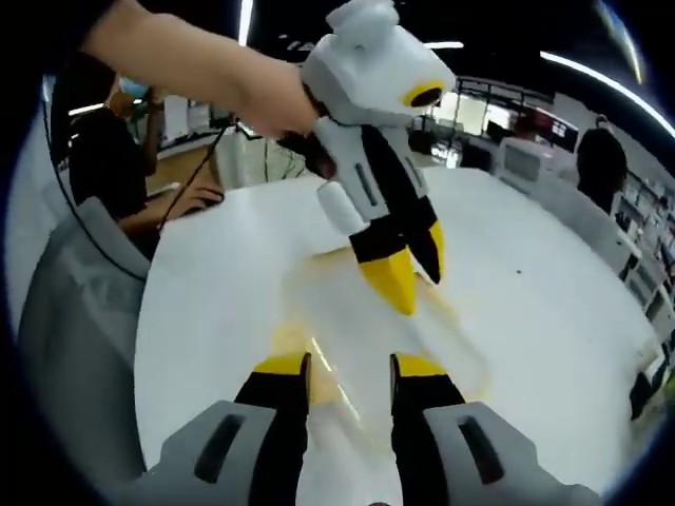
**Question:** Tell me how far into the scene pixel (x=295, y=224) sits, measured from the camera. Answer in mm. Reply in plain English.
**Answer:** Looking through the camera, pixel (x=295, y=224) is about 380 mm away.

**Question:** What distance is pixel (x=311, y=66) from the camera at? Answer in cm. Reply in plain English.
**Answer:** In camera coordinates, pixel (x=311, y=66) has a depth of 9.1 cm.

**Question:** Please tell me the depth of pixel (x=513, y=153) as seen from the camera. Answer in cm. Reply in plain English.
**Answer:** From where the picture was taken, pixel (x=513, y=153) is about 144.4 cm away.

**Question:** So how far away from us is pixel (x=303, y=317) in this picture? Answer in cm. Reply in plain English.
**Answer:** In camera coordinates, pixel (x=303, y=317) has a depth of 23.4 cm.

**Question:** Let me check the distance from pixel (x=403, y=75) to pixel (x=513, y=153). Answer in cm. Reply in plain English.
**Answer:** In the real scene, pixel (x=403, y=75) and pixel (x=513, y=153) are separated by 218.9 cm, point to point.

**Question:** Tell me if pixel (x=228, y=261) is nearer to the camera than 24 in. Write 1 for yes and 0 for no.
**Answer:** 1

